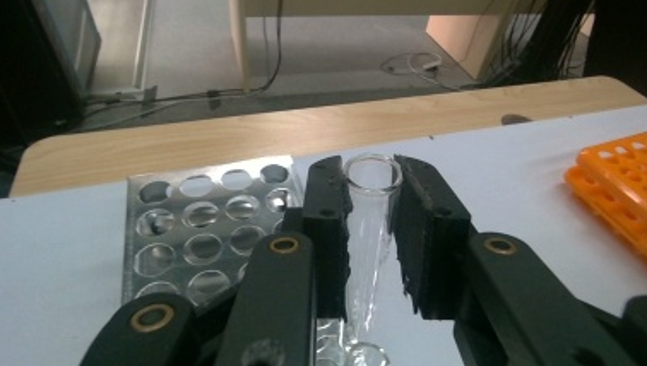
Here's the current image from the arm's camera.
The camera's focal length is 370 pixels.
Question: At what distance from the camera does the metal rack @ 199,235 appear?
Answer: 201 mm.

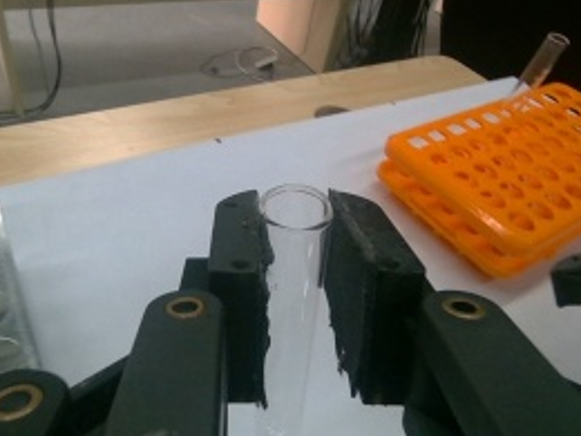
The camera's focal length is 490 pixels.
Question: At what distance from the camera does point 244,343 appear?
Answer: 83 mm.

